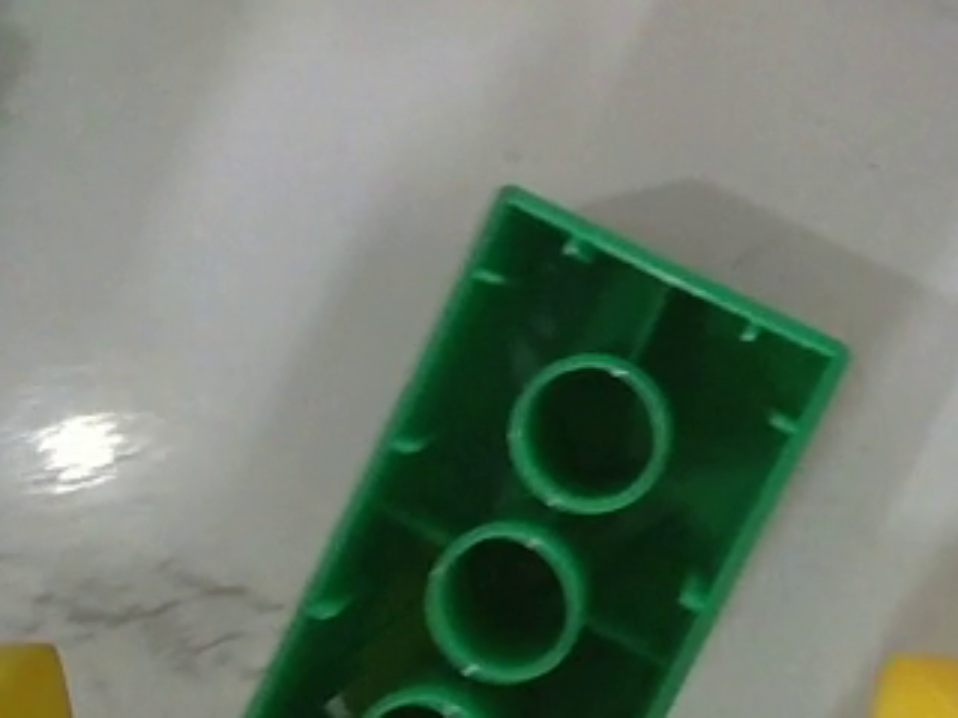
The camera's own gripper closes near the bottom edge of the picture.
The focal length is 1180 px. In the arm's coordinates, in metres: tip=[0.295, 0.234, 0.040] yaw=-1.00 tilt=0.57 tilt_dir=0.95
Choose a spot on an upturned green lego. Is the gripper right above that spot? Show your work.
Upturned green lego: pixel (525, 581)
Where the gripper would land: (486, 697)
Offset right in the picture ≈ 0.001 m
Offset up in the picture ≈ 0.007 m
Picture right, in the arm's axes = (cos(yaw), sin(yaw)) = (cos(-1.00), sin(-1.00)) = (0.540, -0.841)
Picture up, in the arm's axes = (-sin(yaw), cos(yaw)) = (0.841, 0.540)
Move = offset right * picture right + offset up * picture up = 0.001 * (0.540, -0.841) + 0.007 * (0.841, 0.540) = (0.006, 0.003) m
New position = tip + move = (0.295, 0.234) + (0.006, 0.003) = (0.301, 0.237) m
Distance to move = sqrt(0.006^2 + 0.003^2) = 0.007 m
Lined up (within 0.02 m)? 0.007 < 0.02, so yes
